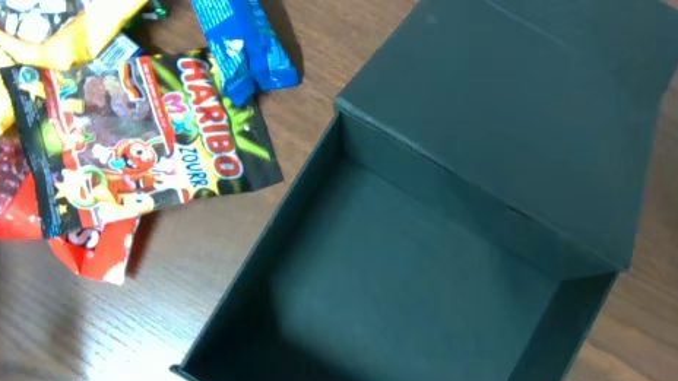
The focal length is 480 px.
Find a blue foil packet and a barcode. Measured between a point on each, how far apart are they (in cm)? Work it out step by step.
Blue foil packet: pixel (247, 50), depth ~ 33.4 cm
Barcode: pixel (120, 51), depth ~ 33.6 cm
Gap across the image ~ 9.2 cm
Depth gap = 33.6 - 33.4 = 0.2 cm
Distance = sqrt(gap across the image**2 + depth gap**2) = sqrt(9.2**2 + 0.2**2) = 9.2 cm
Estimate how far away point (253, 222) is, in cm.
35.4
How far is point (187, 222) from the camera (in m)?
0.351
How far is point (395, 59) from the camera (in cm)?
31.4
